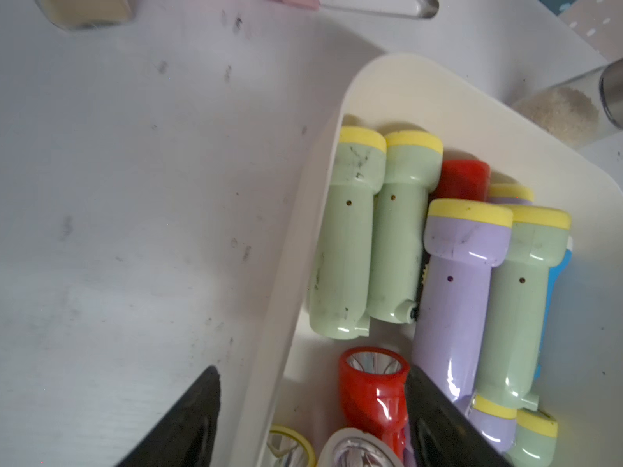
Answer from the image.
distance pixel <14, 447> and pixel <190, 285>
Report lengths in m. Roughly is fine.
0.11

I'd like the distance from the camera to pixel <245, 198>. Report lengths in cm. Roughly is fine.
18

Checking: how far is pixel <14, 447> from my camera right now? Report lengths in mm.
132

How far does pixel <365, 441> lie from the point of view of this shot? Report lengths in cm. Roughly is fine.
15

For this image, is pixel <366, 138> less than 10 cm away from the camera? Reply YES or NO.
NO.

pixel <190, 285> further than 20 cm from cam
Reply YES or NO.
NO.

